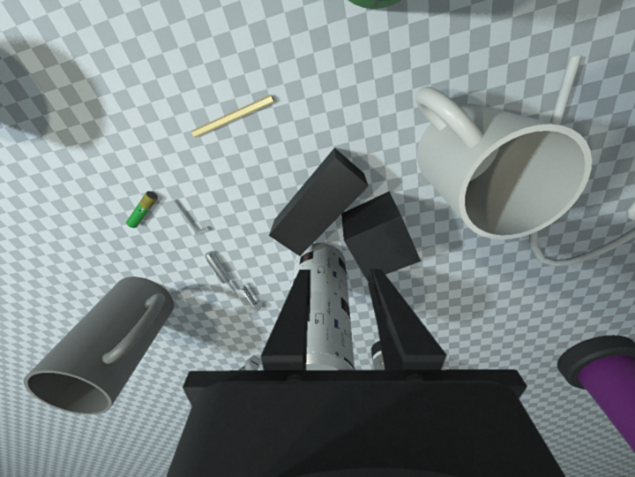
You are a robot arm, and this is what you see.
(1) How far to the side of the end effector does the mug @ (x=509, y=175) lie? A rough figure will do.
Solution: Right 5 inches.
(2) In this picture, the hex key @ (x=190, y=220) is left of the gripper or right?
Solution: Left.
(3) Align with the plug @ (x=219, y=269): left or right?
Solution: Left.
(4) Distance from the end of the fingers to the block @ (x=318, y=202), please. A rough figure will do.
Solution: Roughly 4 inches.
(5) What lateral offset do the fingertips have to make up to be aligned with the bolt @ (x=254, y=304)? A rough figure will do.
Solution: Left 3 inches.
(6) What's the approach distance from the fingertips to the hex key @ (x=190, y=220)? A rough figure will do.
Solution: Roughly 5 inches.
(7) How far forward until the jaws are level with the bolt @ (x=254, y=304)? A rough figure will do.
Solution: Roughly 5 inches.
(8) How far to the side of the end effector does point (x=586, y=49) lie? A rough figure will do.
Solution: Right 7 inches.
